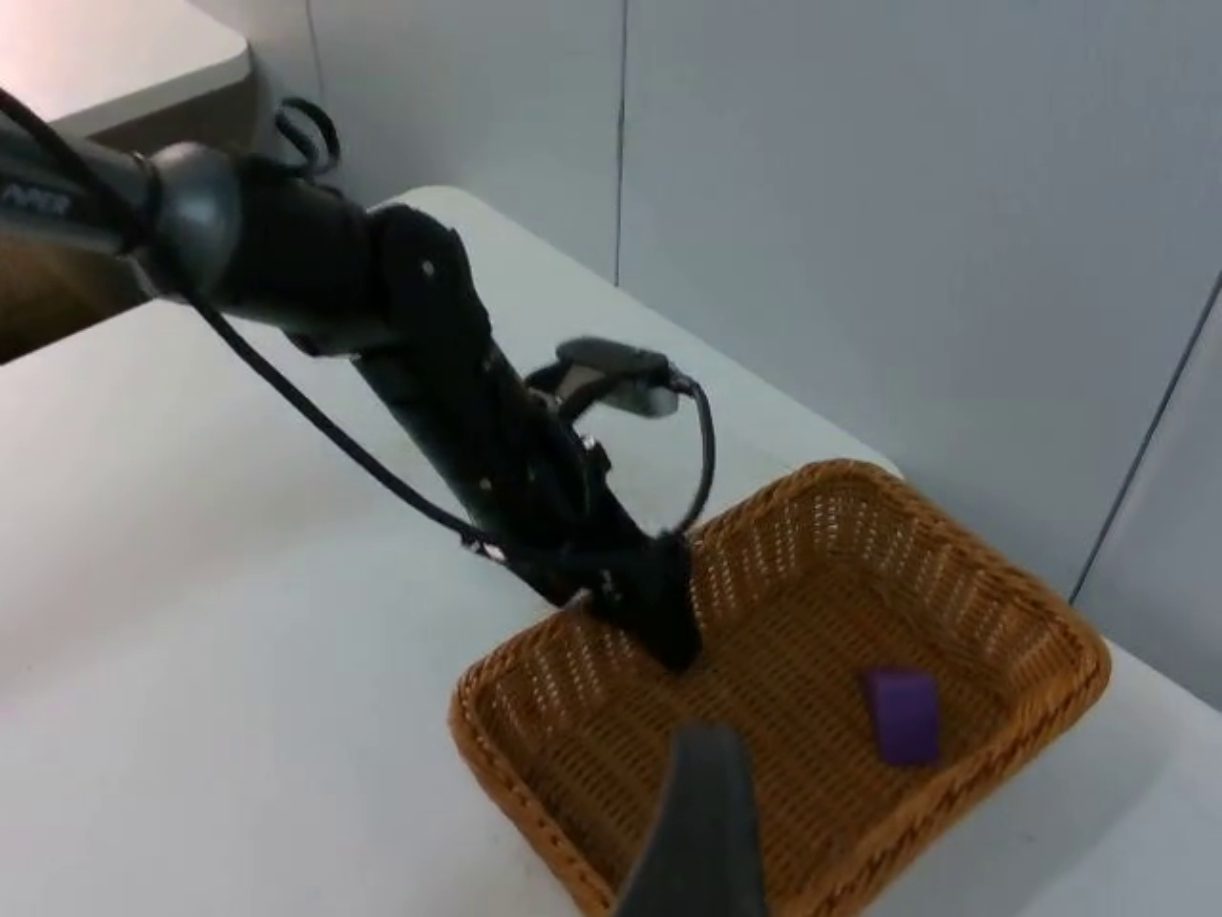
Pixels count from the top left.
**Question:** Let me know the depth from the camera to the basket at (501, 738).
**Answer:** 58.6 centimetres

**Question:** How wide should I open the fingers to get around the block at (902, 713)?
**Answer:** 3.6 centimetres

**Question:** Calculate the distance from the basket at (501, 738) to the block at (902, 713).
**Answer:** 21.1 centimetres

